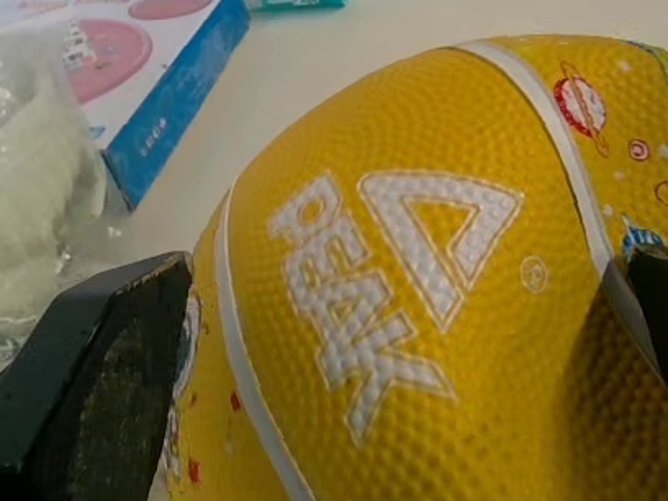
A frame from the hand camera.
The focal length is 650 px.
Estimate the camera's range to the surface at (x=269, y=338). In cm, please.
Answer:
Approximately 10.0cm.
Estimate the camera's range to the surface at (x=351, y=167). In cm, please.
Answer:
Approximately 10.6cm.
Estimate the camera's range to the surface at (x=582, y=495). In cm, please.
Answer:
Approximately 8.5cm.
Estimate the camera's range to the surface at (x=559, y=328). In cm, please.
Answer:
Approximately 9.3cm.
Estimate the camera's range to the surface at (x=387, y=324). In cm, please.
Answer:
Approximately 8.9cm.
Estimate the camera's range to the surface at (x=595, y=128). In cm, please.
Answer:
Approximately 10.9cm.
